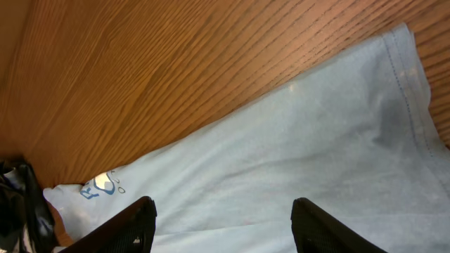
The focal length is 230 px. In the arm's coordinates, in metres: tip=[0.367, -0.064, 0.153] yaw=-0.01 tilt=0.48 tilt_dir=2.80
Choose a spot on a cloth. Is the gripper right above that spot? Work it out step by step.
Cloth: pixel (332, 143)
Spot straight below the gripper: (294, 121)
Gap right in the image: about 0.038 m
Gap up in the image: about -0.017 m
Image right, in the arm's axes = (cos(yaw), sin(yaw)) = (cos(-0.01), sin(-0.01)) = (1.000, -0.010)
Image up, in the arm's axes = (-sin(yaw), cos(yaw)) = (0.010, 1.000)
Move = gap right * image right + gap up * image up = 0.038 * (1.000, -0.010) + (-0.017) * (0.010, 1.000) = (0.038, -0.017) m
New position = tip + move = (0.367, -0.064) + (0.038, -0.017) = (0.405, -0.081) m
Distance to move = sqrt(0.038^2 + (-0.017)^2) = 0.042 m
Lined up (within 0.02 m)? 0.042 >= 0.02, so no
